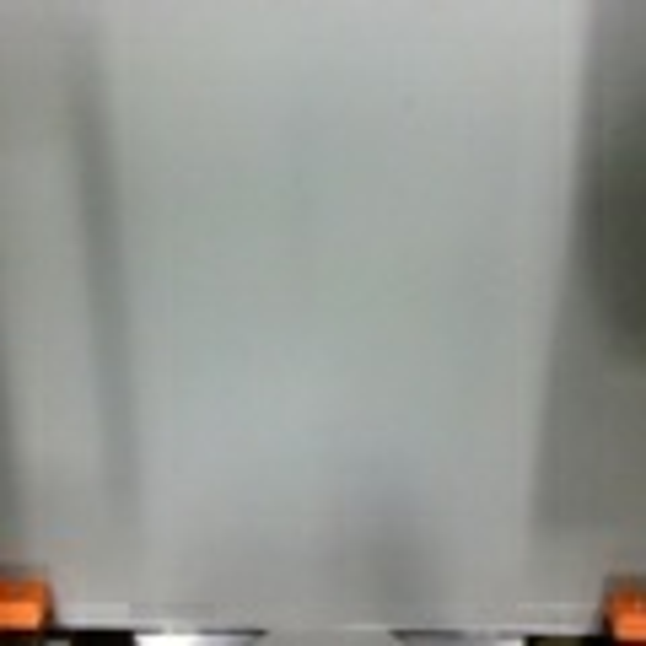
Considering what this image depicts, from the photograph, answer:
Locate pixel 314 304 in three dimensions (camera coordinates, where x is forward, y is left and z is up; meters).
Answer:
(0.329, 0.014, 0.018)

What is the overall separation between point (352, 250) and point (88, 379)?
12.4cm

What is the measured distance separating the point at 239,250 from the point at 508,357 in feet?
0.387

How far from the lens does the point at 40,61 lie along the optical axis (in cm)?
29.7

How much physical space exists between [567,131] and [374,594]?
8.61 inches

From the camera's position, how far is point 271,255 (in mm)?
322

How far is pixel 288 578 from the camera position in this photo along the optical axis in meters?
0.375

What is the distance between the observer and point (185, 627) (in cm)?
38.6

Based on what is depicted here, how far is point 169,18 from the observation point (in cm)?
29.0

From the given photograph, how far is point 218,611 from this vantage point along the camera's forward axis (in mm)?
382

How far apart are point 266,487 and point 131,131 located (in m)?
0.158

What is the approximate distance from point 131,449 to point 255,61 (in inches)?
6.66

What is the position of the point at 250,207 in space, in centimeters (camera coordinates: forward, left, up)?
(31.5, 3.8, 5.5)

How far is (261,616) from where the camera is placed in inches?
15.02

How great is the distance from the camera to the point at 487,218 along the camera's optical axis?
31.4cm

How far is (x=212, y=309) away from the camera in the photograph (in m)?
0.331

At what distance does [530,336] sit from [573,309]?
20 mm

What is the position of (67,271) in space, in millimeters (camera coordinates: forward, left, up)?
(326, 112, 31)
